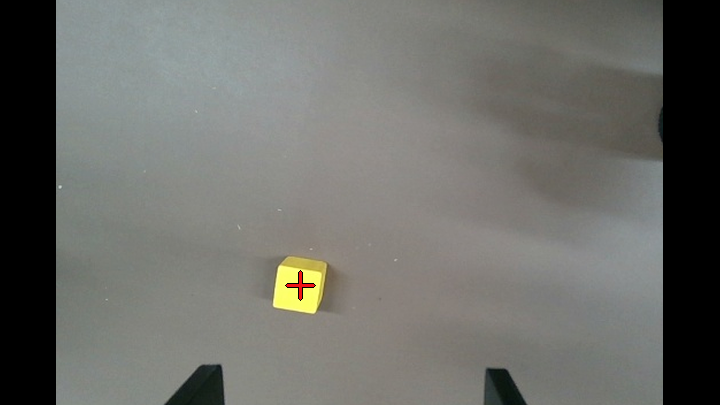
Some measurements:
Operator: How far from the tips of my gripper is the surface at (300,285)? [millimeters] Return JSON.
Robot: {"value_mm": 343}
